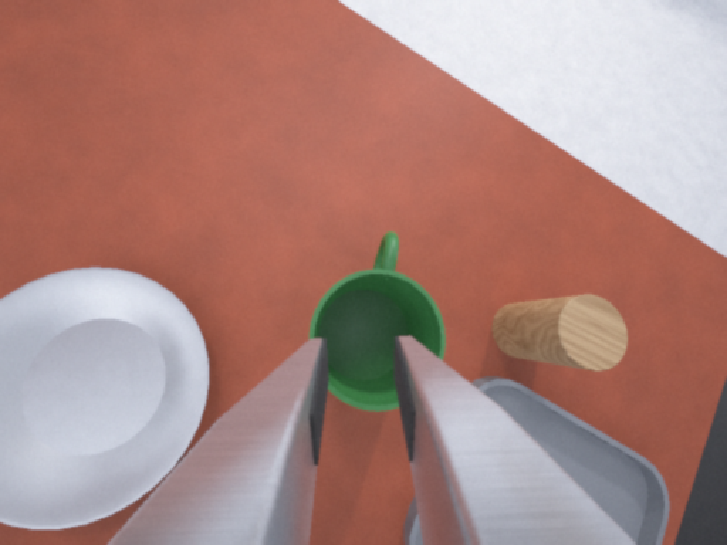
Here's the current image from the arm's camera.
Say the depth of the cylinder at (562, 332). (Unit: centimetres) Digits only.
18.6
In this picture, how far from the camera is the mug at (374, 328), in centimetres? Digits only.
24.8
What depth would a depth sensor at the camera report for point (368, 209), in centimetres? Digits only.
27.1
